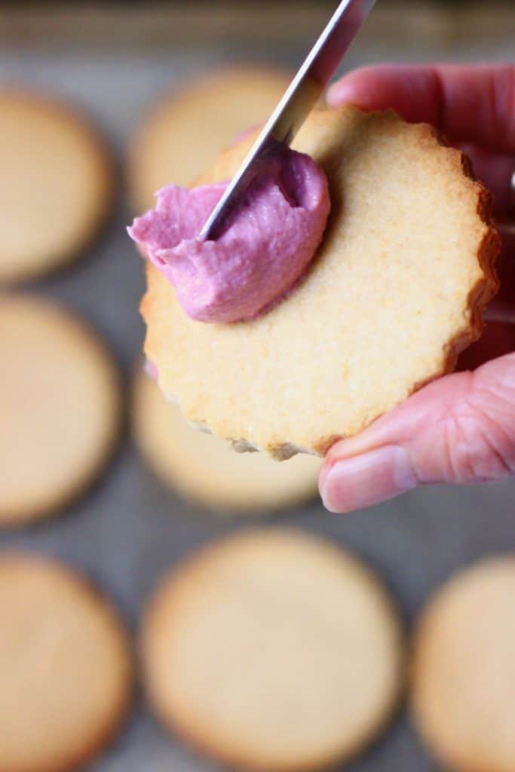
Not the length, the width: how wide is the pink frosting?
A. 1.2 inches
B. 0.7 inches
A. 1.2 inches

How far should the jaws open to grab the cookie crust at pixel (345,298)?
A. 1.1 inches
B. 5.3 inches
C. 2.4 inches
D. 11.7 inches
C. 2.4 inches

